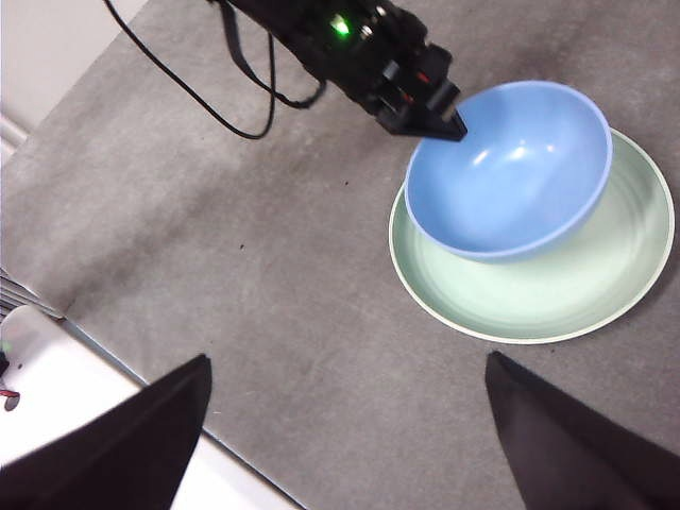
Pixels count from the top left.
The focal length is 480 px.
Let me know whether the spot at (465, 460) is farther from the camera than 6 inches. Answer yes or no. yes
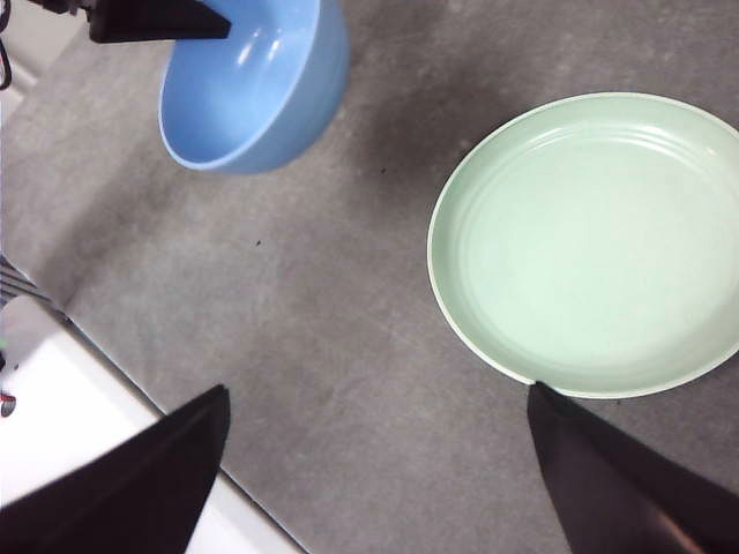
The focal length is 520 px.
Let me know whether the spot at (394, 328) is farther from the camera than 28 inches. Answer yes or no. no
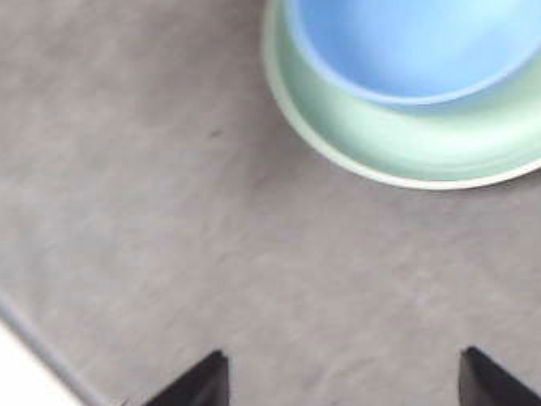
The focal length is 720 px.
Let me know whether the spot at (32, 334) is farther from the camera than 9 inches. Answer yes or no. yes
